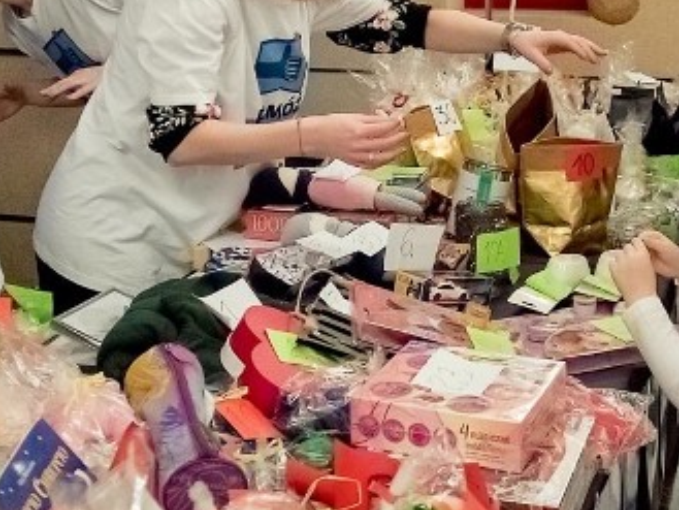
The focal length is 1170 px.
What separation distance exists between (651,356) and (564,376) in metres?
0.23

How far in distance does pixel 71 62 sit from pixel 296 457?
1.67m

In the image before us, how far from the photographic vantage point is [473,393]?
1376 mm

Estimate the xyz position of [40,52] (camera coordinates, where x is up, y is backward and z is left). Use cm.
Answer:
(48, -275, 71)

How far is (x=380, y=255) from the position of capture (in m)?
2.00

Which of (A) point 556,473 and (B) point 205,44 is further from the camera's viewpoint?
(B) point 205,44

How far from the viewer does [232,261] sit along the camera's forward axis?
205cm

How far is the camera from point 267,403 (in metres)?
1.52

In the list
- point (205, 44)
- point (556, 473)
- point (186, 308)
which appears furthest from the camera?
point (205, 44)

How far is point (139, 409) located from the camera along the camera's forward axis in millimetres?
1359

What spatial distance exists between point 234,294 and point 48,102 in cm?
145

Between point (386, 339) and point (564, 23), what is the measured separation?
361 cm

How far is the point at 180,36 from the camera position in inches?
80.3

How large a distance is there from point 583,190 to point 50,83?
1.41 metres

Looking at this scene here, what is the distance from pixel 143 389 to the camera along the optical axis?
1.39 m

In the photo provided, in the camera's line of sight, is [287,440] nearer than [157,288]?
Yes

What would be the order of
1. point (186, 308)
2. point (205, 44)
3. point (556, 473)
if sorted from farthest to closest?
point (205, 44) → point (186, 308) → point (556, 473)

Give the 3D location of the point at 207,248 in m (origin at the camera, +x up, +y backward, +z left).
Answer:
(0.01, -2.12, 0.24)

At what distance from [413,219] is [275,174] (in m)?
0.30

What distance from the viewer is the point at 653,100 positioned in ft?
8.54

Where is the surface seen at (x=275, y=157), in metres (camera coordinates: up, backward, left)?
(0.18, -2.10, 0.11)

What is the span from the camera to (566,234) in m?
2.10
